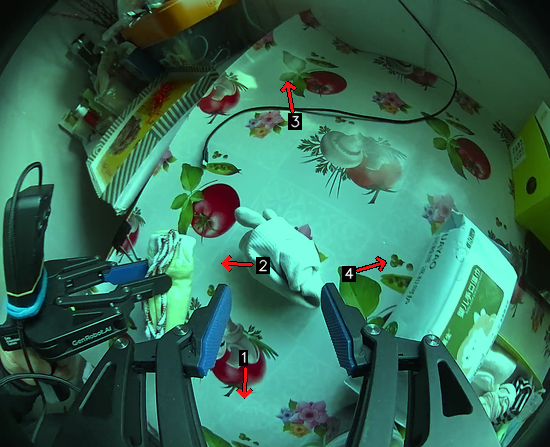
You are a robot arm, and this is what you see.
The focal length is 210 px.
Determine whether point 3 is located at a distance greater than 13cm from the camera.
yes
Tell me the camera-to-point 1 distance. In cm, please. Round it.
17cm
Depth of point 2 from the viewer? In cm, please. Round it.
22cm
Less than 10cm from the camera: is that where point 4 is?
no
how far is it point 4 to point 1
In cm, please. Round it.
20cm
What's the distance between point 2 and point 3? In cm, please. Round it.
28cm
